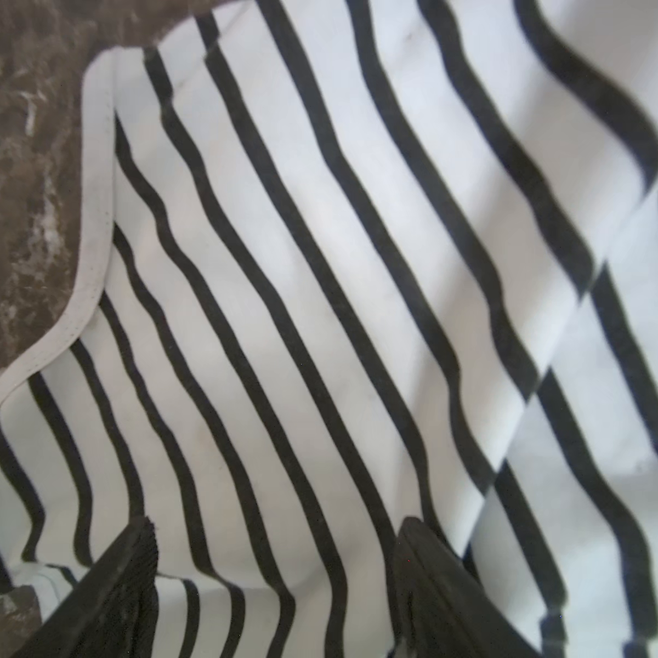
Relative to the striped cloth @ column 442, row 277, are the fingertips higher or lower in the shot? The fingertips are lower in the shot.
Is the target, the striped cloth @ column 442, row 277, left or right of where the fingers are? I'm going with right.
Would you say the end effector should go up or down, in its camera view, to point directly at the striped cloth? Shift up.
